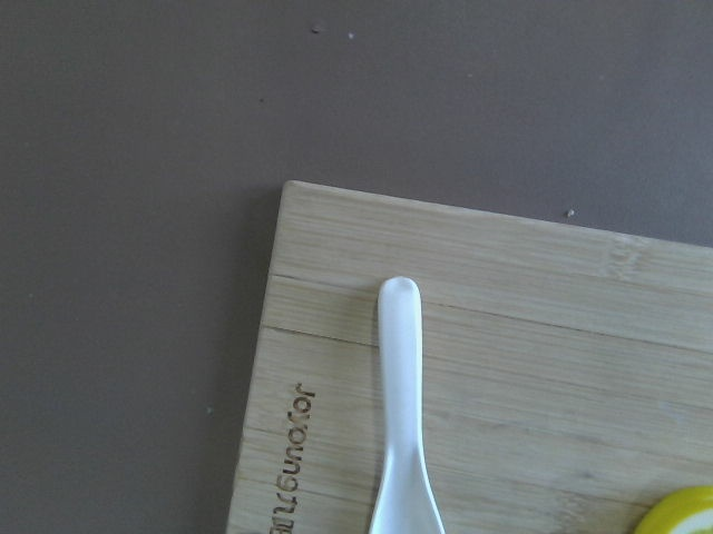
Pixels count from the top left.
> Report the depth value at the spot at column 632, row 383.
Options: 14.5cm | 21.0cm
21.0cm
> Checking: how far is the spot at column 650, row 181 from my camera right now?
Options: 36.0cm | 22.3cm
22.3cm
> Along the viewing direction, how far away is the spot at column 338, row 167?
Options: 23.3cm | 38.3cm
23.3cm
> how far apart the spot at column 632, row 383 and the spot at column 169, row 206
Options: 21.5cm | 43.4cm
21.5cm
